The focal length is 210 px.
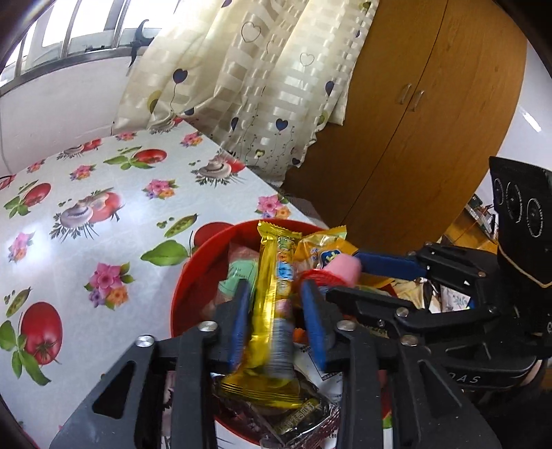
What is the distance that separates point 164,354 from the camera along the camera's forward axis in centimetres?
6.5

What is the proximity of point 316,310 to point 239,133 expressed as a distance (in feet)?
2.280

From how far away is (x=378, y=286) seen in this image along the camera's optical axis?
0.542 feet

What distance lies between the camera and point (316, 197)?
1.007 metres

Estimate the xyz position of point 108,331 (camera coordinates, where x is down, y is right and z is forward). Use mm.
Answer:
(87, -146, 128)

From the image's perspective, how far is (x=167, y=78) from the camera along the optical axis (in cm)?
36.1

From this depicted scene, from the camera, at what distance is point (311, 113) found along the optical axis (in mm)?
718

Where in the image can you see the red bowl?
[186,287]

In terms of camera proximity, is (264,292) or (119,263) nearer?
(264,292)

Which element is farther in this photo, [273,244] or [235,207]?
[235,207]

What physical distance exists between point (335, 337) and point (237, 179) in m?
0.314

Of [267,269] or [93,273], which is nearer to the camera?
[267,269]

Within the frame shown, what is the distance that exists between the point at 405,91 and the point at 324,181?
0.556m

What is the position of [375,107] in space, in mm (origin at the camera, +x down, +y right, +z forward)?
(-493, 401, 667)

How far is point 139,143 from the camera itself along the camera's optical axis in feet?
1.189

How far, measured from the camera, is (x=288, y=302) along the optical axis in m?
0.112

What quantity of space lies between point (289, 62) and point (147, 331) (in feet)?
2.511

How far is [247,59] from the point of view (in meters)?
0.342

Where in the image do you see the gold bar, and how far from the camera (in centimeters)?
(274, 304), 10.8 centimeters
